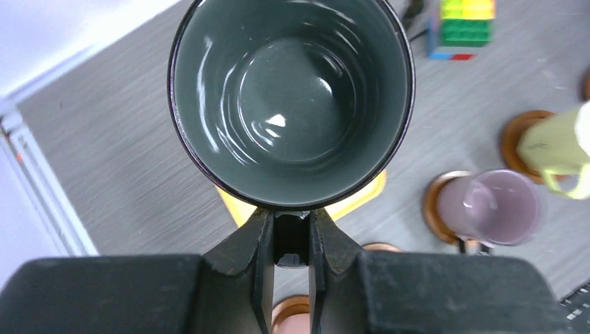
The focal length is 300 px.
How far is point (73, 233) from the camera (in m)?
0.453
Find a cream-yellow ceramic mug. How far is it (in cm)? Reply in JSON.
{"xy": [554, 145], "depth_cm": 37.0}
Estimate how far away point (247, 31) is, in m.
0.128
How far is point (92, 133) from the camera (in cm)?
46.7
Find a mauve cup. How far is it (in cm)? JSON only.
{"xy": [488, 204], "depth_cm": 42.9}
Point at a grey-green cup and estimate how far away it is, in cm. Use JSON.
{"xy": [291, 83], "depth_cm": 14.2}
